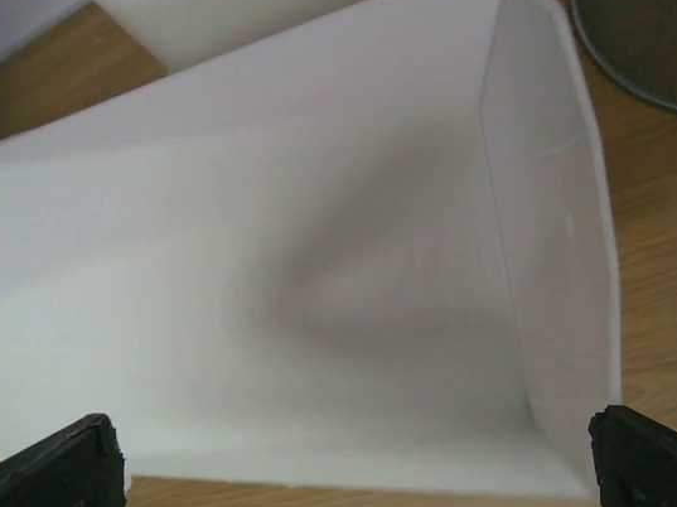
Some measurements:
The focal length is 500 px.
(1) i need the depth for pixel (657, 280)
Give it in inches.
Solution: Its depth is about 12.7 in.
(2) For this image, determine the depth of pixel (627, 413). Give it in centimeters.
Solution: 7.9 cm.
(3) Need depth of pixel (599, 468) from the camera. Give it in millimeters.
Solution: About 87 mm.
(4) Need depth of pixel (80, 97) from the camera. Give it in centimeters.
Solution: Roughly 58.0 cm from the viewpoint.
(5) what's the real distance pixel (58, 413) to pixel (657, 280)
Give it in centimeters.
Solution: Straight line: 36.3 cm.
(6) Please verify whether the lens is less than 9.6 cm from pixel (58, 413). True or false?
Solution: false
